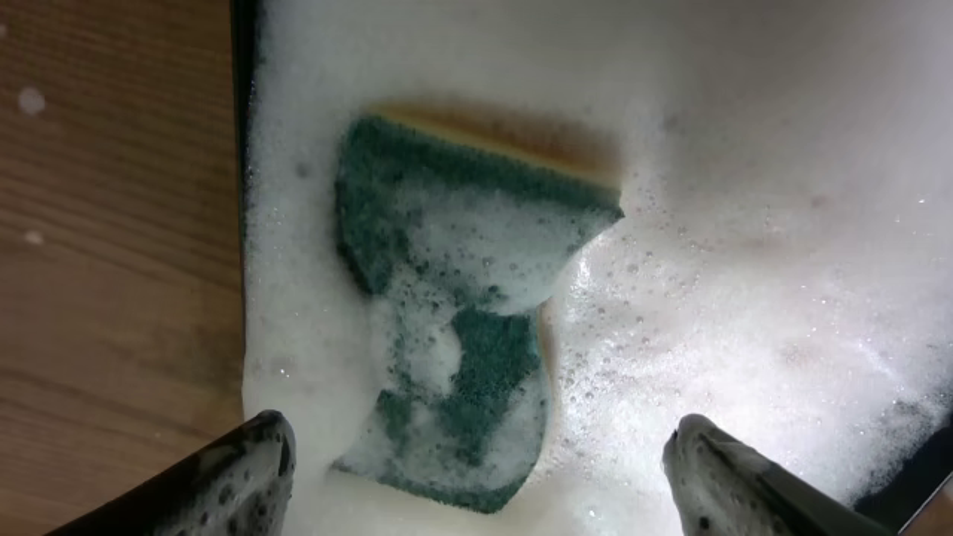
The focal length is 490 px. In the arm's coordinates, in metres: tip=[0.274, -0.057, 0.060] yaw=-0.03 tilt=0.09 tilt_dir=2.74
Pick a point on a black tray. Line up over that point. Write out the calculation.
Black tray: at (901, 505)
Going straight down, the gripper lands at: (496, 284)
Gap right in the picture ~ 0.156 m
Gap up in the picture ~ -0.085 m
Picture right, in the arm's axes = (cos(yaw), sin(yaw)) = (cos(-0.03), sin(-0.03)) = (1.000, -0.030)
Picture up, in the arm's axes = (-sin(yaw), cos(yaw)) = (0.030, 1.000)
Move = gap right * picture right + gap up * picture up = 0.156 * (1.000, -0.030) + (-0.085) * (0.030, 1.000) = (0.153, -0.090) m
New position = tip + move = (0.274, -0.057) + (0.153, -0.090) = (0.427, -0.147) m
Length of the move = sqrt(0.153**2 + (-0.090)**2) = 0.178 m
Lined up already (within 0.02 m)? 0.178 >= 0.02, so no
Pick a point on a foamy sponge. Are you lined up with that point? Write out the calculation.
Foamy sponge: at (468, 213)
Going straight down, the gripper lands at: (496, 284)
Gap right in the picture ~ -0.009 m
Gap up in the picture ~ 0.027 m
Picture right, in the arm's axes = (cos(yaw), sin(yaw)) = (cos(-0.03), sin(-0.03)) = (1.000, -0.030)
Picture up, in the arm's axes = (-sin(yaw), cos(yaw)) = (0.030, 1.000)
Move = gap right * picture right + gap up * picture up = -0.009 * (1.000, -0.030) + 0.027 * (0.030, 1.000) = (-0.008, 0.027) m
New position = tip + move = (0.274, -0.057) + (-0.008, 0.027) = (0.266, -0.030) m
Length of the move = sqrt((-0.008)**2 + 0.027**2) = 0.028 m
Lined up (within 0.02 m)? 0.028 >= 0.02, so no
